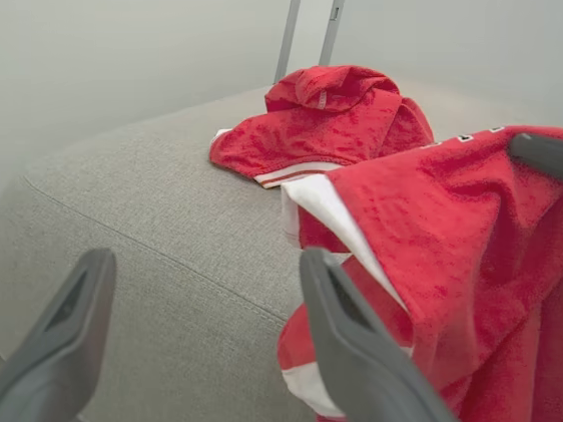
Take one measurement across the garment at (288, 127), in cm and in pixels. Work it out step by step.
True size ≈ 18.6 cm
Edges: (210, 149), (402, 96)
Size in pixels = √((402 − 210)² + (149 − 96)²) = 199 px
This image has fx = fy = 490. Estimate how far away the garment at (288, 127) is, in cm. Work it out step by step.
Depth = focal length × true size / size in pixels = 490 × 18.6 / 199 = 45.8 cm
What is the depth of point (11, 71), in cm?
74.4
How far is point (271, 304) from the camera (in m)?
0.363
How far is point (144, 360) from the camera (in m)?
0.412
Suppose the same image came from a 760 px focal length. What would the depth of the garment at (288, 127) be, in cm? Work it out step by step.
Depth = focal length × true size / size in pixels = 760 × 18.6 / 199 = 71.0 cm
